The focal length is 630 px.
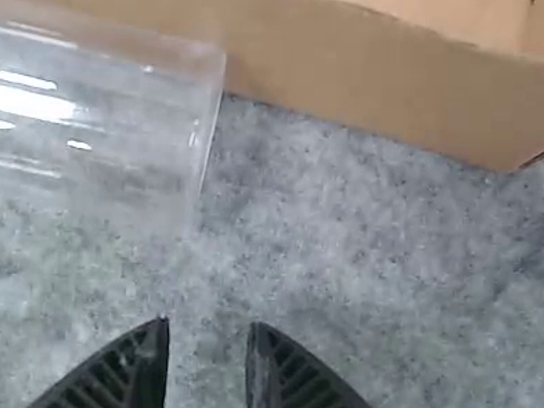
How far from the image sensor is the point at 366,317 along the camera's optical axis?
0.16 meters

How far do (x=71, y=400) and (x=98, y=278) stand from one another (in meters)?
0.05

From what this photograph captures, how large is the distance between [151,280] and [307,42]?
0.07m

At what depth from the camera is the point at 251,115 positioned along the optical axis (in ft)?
0.56

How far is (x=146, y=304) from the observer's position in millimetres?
153

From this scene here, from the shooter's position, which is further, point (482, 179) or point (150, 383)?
point (482, 179)

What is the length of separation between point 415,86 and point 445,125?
0.02m

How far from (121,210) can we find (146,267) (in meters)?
0.02

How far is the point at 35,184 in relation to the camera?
0.514ft

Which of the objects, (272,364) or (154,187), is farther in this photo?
(154,187)

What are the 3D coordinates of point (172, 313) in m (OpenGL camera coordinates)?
(-0.025, -0.027, -0.153)

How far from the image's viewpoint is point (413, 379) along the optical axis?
156mm

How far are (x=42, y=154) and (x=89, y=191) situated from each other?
1.5 centimetres

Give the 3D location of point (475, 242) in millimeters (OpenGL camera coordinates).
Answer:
(52, -10, -167)

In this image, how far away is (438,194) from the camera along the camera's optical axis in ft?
0.56

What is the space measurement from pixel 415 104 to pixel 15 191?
101mm

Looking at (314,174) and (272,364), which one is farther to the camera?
(314,174)

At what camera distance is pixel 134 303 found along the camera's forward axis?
0.15 m

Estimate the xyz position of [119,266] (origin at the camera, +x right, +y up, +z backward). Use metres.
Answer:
(-0.038, -0.016, -0.155)

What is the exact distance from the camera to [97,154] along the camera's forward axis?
0.16 metres

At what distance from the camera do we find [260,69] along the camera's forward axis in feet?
0.50
